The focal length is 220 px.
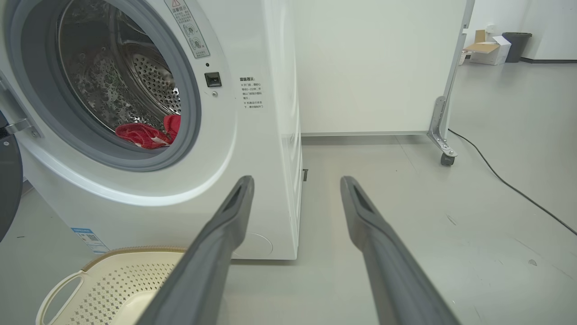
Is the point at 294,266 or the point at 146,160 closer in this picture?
the point at 146,160

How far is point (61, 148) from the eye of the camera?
1.347 feet

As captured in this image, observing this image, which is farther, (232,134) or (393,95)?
(393,95)

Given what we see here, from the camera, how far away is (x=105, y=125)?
18.35 inches

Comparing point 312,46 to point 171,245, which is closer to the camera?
point 171,245

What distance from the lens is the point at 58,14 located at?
322 millimetres

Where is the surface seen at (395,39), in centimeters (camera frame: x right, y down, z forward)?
(37.6, -48.6, 75.4)

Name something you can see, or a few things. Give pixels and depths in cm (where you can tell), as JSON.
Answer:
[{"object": "castor", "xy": [447, 159], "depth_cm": 81.2}, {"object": "far-off box", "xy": [489, 47], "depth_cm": 218.1}, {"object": "dark cable", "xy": [509, 185]}, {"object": "white panel", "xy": [374, 67], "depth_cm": 80.7}]

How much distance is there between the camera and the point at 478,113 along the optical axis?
1219mm

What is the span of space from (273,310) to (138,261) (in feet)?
1.019

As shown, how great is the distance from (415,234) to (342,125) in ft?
1.744

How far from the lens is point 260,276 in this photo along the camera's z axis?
1.738 feet

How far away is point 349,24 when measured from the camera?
0.742 m

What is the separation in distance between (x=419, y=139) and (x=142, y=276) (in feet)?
3.794

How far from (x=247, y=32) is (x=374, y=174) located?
0.700 metres

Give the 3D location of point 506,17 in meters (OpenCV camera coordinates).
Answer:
(2.372, -1.739, 2.199)

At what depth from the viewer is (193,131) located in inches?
14.31

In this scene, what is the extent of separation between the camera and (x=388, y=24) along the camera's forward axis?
28.79 inches
